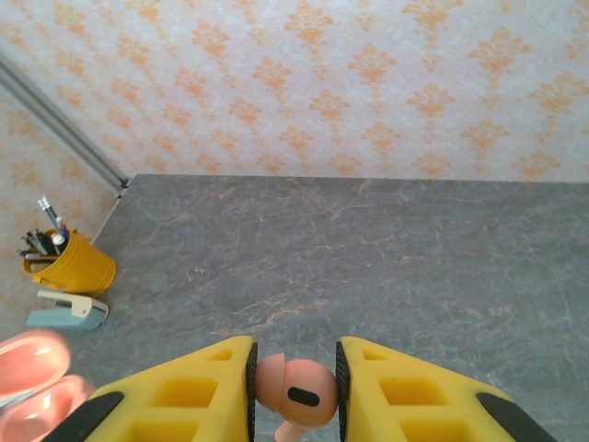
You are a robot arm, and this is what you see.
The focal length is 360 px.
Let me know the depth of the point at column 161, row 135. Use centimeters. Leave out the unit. 70.5
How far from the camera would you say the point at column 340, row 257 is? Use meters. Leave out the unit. 0.567
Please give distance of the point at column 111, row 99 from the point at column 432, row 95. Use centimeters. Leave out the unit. 55.2
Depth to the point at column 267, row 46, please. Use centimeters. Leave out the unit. 47.7
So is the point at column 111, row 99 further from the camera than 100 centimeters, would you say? No
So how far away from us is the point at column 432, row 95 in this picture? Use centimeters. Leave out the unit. 47.2
